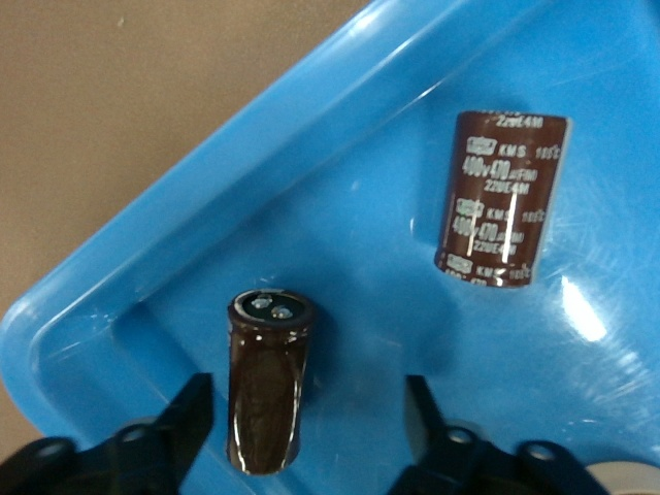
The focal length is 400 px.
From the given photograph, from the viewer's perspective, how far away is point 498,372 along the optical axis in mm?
150

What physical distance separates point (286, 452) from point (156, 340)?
0.068 metres

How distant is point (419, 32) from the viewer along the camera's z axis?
91 mm

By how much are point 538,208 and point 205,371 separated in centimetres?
13.6

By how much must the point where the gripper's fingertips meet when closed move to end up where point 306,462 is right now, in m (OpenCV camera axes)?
(-0.001, 0.030, 0.009)

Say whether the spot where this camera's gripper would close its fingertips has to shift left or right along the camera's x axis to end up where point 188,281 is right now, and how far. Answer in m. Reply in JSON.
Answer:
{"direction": "left", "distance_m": 0.045}

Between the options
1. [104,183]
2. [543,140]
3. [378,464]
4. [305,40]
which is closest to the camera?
[543,140]

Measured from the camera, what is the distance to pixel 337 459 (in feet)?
0.562

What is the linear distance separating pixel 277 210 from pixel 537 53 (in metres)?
0.093

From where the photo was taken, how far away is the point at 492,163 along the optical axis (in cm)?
10.1

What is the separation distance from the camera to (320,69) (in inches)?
3.75

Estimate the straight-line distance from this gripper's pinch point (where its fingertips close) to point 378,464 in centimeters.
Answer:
4.2

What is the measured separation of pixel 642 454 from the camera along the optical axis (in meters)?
0.155

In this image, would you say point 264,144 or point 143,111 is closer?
point 264,144

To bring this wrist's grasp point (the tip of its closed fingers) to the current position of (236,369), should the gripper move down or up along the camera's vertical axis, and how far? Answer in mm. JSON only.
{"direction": "up", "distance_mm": 24}

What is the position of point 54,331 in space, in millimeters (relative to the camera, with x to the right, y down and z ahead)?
(-93, 26, 132)

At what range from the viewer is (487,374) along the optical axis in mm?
151

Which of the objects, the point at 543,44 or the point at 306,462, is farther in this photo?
the point at 306,462

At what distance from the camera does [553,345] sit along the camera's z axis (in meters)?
0.144

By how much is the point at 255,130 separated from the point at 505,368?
0.401ft

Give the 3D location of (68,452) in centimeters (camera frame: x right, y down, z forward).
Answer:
(-6.8, 5.1, 10.2)

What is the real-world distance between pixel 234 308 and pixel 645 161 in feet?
0.448

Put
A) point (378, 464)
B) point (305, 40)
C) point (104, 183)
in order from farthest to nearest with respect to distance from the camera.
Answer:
1. point (378, 464)
2. point (104, 183)
3. point (305, 40)

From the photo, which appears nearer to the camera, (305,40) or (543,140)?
(543,140)

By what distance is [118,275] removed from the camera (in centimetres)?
12.1

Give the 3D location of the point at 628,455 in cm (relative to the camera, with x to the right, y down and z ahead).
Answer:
(11.6, 8.0, 15.5)

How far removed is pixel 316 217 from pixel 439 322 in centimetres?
5.9
